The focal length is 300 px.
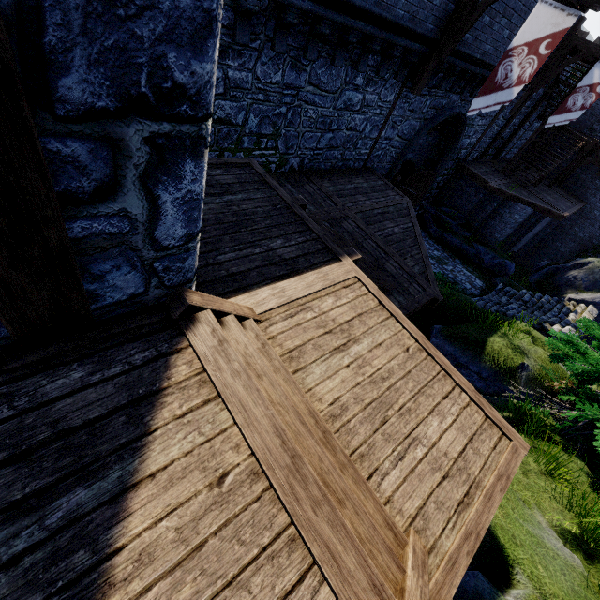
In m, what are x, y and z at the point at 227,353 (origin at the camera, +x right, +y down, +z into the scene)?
(-0.57, 0.42, 2.33)

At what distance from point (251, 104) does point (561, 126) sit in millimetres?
22697

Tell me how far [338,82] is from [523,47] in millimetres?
5007

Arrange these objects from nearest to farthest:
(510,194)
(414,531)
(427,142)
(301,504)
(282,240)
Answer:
(301,504)
(414,531)
(282,240)
(427,142)
(510,194)

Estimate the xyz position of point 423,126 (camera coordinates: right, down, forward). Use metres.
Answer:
(5.33, -7.52, 12.97)

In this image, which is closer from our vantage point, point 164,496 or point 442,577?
point 164,496

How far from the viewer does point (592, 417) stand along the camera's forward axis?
6.32 meters

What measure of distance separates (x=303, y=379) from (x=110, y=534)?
6.12ft

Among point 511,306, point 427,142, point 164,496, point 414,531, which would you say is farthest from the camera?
point 427,142

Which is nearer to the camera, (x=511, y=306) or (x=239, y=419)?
(x=239, y=419)

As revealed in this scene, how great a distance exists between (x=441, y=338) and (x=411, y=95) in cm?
901

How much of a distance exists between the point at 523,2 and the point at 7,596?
17.1 m

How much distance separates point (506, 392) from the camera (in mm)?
8156

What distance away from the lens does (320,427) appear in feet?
8.73

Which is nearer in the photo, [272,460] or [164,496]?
[164,496]

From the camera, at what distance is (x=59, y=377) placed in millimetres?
1902

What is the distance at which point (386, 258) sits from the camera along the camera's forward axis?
28.7 feet

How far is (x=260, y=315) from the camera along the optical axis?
11.1 feet

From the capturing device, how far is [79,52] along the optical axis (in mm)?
1116

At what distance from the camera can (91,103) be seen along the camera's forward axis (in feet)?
4.09

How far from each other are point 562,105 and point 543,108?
7396 mm

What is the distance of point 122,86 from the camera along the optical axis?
49.9 inches

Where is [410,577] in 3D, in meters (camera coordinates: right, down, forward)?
(0.72, 1.80, 1.95)
